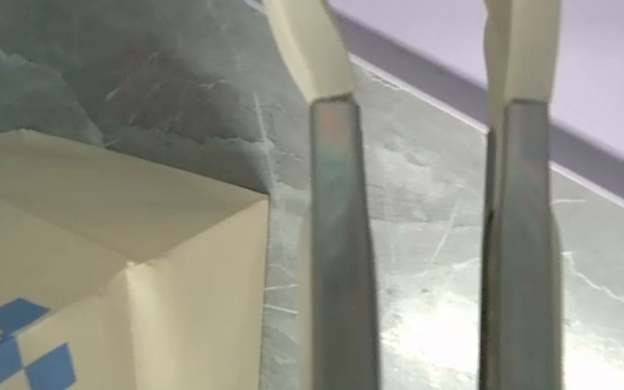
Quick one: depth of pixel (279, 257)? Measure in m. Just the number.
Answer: 0.262
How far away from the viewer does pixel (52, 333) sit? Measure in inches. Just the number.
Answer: 6.7
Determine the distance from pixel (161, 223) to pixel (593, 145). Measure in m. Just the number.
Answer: 0.167
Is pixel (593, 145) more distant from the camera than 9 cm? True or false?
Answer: True.
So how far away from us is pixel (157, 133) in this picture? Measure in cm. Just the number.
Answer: 27.7
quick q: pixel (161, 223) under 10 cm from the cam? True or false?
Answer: False.
